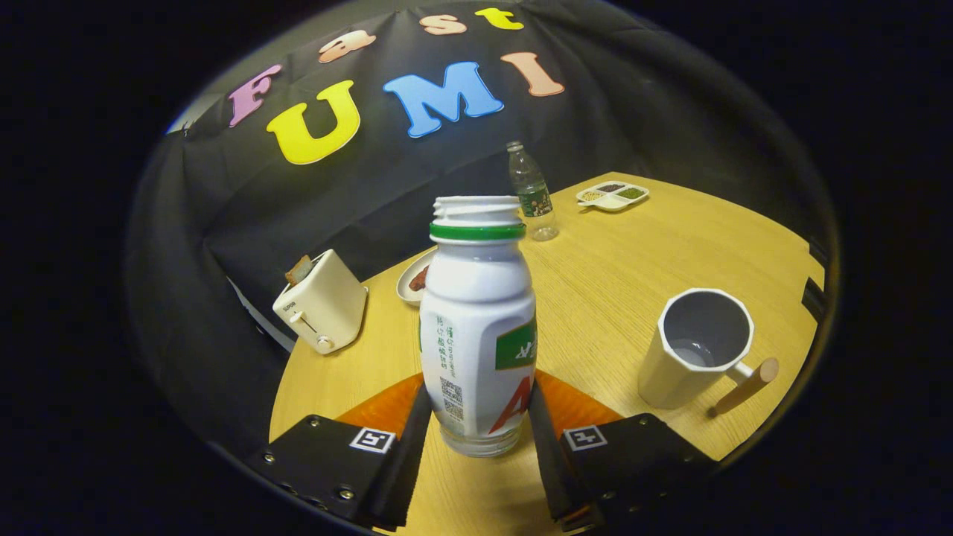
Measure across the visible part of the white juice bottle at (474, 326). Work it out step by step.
Physical size ≈ 4.7 cm
Edge pixels: (420, 326), (535, 326)
Size in pixels = 535 - 420 = 115 px
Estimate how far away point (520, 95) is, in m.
0.615
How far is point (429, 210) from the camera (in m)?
0.698
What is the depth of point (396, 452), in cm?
6.0
